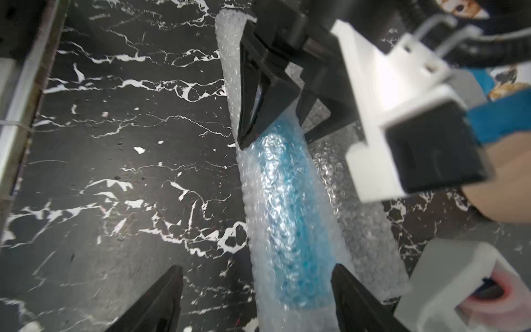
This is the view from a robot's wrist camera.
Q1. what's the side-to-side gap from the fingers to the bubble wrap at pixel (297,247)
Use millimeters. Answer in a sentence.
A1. The lateral move that lines the hand up with the bubble wrap at pixel (297,247) is 29 millimeters right.

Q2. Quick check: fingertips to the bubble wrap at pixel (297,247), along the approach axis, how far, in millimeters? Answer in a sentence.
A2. The along-axis distance from the fingertips to the bubble wrap at pixel (297,247) works out to 38 millimeters.

